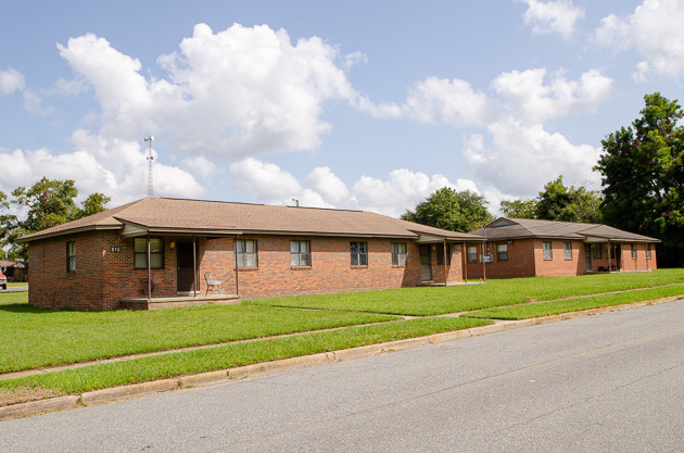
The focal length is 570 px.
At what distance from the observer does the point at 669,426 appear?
211 inches

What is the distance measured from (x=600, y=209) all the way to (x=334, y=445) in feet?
199

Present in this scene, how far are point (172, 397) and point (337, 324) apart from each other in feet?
20.8

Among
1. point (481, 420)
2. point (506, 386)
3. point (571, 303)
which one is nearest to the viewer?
point (481, 420)

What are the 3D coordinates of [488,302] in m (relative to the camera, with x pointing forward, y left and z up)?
(18.23, -4.69, -2.44)

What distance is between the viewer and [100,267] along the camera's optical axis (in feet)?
64.6

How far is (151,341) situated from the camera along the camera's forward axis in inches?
447

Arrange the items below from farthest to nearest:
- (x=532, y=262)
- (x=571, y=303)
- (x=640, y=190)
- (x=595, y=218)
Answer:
(x=595, y=218) → (x=640, y=190) → (x=532, y=262) → (x=571, y=303)

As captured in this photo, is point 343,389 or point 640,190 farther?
point 640,190

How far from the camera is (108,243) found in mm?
19672

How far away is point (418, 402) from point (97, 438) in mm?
3442

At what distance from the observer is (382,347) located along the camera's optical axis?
1082 centimetres

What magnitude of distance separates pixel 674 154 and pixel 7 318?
184ft

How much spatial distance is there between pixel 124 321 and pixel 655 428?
535 inches

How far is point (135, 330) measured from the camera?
523 inches

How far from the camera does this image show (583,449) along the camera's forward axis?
477 cm

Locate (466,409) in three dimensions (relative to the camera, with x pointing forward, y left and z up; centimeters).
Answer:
(615, -135, -198)

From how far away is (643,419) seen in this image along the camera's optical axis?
556cm

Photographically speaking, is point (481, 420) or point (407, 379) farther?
point (407, 379)

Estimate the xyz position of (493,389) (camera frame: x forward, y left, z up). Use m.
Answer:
(7.05, -1.88, -2.02)

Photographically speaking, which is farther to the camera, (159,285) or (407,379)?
(159,285)

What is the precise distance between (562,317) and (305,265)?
12788mm

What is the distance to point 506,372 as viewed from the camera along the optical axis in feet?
26.7
